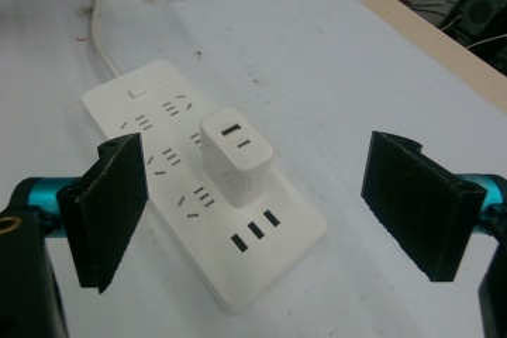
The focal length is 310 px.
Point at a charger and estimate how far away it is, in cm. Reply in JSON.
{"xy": [238, 165], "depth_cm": 17.1}
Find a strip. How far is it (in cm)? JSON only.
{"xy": [214, 211], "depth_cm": 20.6}
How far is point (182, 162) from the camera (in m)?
0.226
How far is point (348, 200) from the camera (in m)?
0.248
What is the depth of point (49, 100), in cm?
28.9
